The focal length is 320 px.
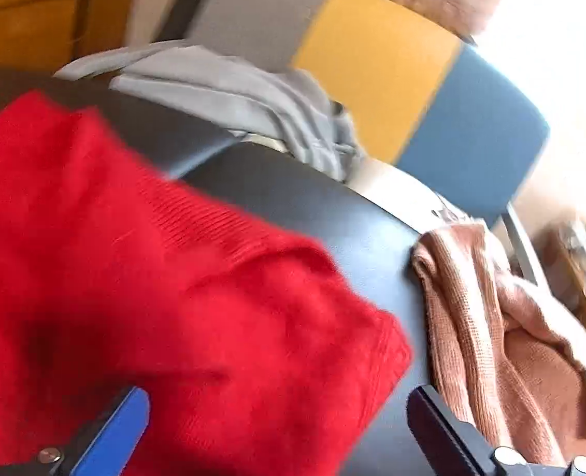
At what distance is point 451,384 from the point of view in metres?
0.219

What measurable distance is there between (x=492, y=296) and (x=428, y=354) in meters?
0.104

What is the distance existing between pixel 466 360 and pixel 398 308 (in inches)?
3.11

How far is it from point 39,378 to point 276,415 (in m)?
0.125

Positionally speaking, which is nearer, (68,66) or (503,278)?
(503,278)

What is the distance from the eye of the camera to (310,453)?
12.5 cm

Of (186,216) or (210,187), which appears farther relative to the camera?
(210,187)

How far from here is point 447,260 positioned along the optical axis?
30.5 centimetres

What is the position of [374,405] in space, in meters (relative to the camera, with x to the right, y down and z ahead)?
(0.049, 0.095, 0.163)

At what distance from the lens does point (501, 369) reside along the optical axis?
23.1 centimetres

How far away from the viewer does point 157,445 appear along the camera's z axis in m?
0.111

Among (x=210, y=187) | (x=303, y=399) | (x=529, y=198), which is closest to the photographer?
(x=303, y=399)

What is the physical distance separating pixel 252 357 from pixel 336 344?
56 millimetres

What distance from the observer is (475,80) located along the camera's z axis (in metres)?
0.721

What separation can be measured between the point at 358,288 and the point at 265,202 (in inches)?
4.81

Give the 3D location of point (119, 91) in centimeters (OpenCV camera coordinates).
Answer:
(-26.7, -24.8, 42.1)

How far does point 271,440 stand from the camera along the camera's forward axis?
0.126m

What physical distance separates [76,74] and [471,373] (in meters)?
0.891

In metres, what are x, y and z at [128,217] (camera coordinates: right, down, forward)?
(-0.094, -0.015, 0.168)

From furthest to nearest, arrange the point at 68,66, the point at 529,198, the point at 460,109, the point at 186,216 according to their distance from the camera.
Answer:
the point at 529,198
the point at 460,109
the point at 68,66
the point at 186,216

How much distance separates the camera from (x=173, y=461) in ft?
0.370

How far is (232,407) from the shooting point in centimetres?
12.8

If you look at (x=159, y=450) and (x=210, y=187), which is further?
(x=210, y=187)
